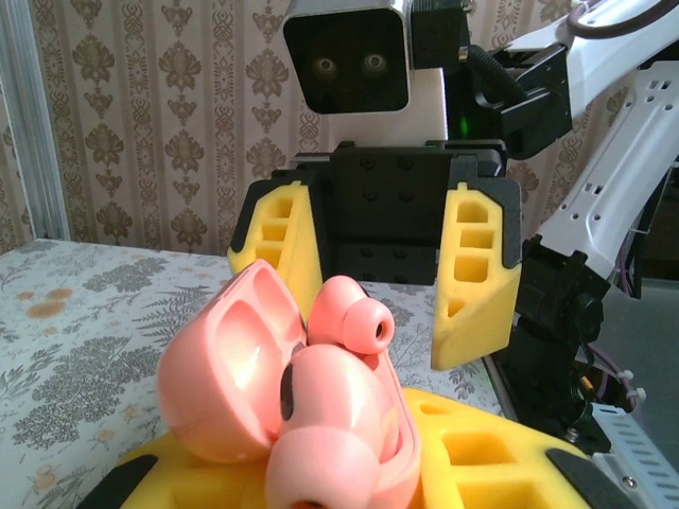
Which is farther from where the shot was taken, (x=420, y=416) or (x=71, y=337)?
(x=71, y=337)

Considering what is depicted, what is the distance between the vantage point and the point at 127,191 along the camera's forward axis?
2.420 feet

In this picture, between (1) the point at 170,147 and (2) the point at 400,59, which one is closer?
(2) the point at 400,59

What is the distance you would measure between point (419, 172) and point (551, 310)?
27.2cm

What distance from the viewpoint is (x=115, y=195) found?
74.2 cm

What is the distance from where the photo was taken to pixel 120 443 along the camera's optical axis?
333 mm

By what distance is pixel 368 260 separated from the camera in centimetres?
19.9

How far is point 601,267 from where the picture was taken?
0.37 m

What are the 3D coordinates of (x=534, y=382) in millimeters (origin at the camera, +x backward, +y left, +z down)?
(-421, -196, 130)

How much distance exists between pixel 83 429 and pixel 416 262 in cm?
32.6

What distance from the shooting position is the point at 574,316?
1.212ft

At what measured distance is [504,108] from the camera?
0.24 meters

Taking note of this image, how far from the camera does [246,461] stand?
61 mm

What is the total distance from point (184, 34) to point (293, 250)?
2.083 feet

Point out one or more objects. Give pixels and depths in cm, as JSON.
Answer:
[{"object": "case", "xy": [228, 383], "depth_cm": 5.1}]

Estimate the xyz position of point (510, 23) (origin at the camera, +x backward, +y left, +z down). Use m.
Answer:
(-0.599, -0.245, -0.339)

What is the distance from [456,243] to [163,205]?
2.327 feet
